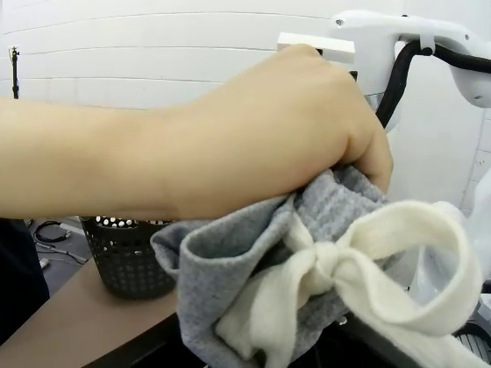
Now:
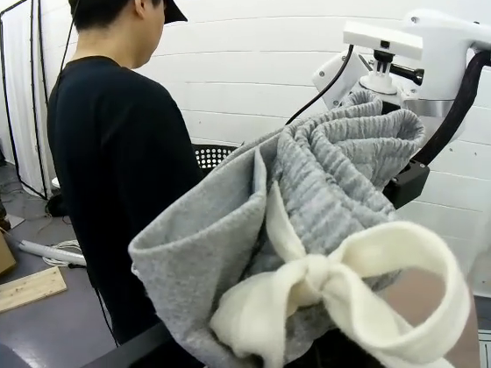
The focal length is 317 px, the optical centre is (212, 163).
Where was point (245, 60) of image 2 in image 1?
[128, 55]
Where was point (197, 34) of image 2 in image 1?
[87, 31]
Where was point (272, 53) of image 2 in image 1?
[153, 48]
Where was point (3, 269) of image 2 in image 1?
out of view
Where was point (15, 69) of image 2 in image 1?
out of view
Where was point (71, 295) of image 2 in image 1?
out of view
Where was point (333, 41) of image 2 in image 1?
[212, 37]
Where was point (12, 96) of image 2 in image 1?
out of view
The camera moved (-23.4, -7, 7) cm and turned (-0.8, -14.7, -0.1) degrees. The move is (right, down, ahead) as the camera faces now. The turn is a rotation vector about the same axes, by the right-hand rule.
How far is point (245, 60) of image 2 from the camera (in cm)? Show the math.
In image 1: (128, 55)
Lens distortion: too large to triangulate
Depth ~ 182.3 cm
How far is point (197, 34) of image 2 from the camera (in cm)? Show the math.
In image 1: (87, 31)
Lens distortion: too large to triangulate
Depth ~ 192.3 cm
